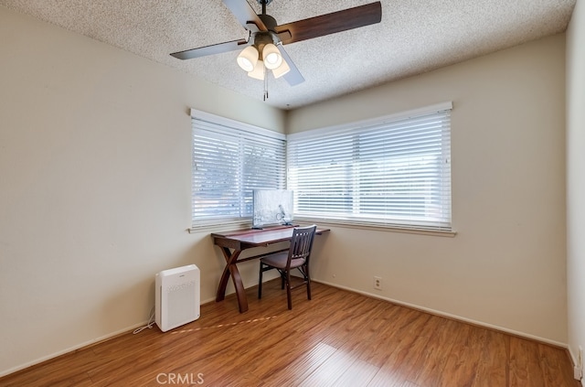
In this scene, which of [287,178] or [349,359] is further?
[287,178]

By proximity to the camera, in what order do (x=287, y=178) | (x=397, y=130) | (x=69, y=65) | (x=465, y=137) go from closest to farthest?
(x=69, y=65) → (x=465, y=137) → (x=397, y=130) → (x=287, y=178)

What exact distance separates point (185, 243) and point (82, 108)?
1503 mm

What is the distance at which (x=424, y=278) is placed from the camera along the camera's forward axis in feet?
8.97

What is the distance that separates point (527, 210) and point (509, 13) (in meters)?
1.53

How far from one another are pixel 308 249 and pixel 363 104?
187cm

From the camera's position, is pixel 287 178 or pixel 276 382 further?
pixel 287 178

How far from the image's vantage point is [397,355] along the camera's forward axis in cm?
201

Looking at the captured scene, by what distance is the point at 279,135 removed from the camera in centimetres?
388

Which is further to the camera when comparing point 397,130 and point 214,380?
point 397,130

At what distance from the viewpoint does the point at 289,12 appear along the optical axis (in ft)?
6.06

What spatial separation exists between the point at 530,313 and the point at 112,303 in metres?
3.56

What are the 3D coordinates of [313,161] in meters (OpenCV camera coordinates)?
(0.29, -0.46, 3.76)

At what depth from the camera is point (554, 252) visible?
2111 millimetres

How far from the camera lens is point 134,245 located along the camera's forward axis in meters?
2.41

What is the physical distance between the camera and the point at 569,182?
6.33ft

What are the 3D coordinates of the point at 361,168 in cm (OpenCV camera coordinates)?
(86, -31, 326)

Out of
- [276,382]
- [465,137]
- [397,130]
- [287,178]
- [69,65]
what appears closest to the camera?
[276,382]

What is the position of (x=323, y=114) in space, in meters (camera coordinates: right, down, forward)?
(0.42, -1.08, 3.60)

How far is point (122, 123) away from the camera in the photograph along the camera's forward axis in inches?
92.2

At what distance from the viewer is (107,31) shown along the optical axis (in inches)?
82.0

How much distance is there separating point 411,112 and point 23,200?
345 cm

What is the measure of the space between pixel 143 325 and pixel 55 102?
2006 mm
